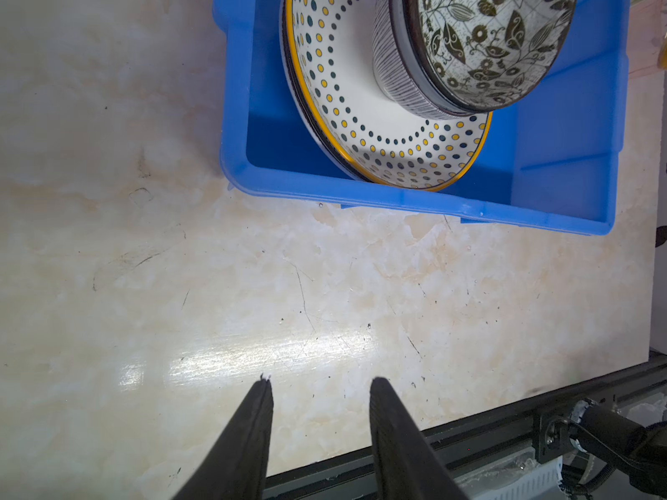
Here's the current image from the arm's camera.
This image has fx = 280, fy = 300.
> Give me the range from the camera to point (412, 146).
About 10.1 inches.
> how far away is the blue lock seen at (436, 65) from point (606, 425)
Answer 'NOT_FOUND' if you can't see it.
NOT_FOUND
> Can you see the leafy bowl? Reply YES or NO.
YES.
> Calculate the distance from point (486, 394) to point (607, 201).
About 9.6 inches.
